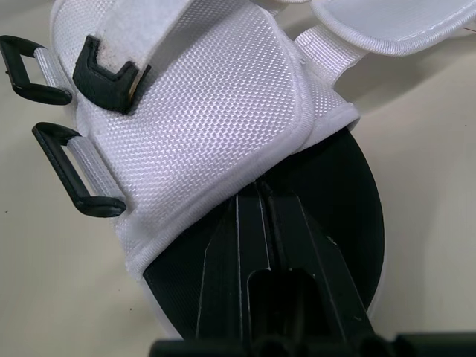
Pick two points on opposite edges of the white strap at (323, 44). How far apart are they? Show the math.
True span ~ 2.2 cm
Edges: (308, 30), (347, 68)
Span in the image = sqrt((347 - 308)**2 + (68 - 30)**2) = 54 px
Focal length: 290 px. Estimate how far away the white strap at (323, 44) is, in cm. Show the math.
Depth = focal length * true span / span in the image = 290 * 2.2 / 54 = 11.8 cm
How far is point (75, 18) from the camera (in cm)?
10.8
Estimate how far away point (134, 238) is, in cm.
9.0
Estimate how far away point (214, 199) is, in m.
0.084
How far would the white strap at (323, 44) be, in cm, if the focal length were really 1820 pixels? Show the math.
Depth = focal length * true span / span in the image = 1820 * 2.2 / 54 = 74.1 cm
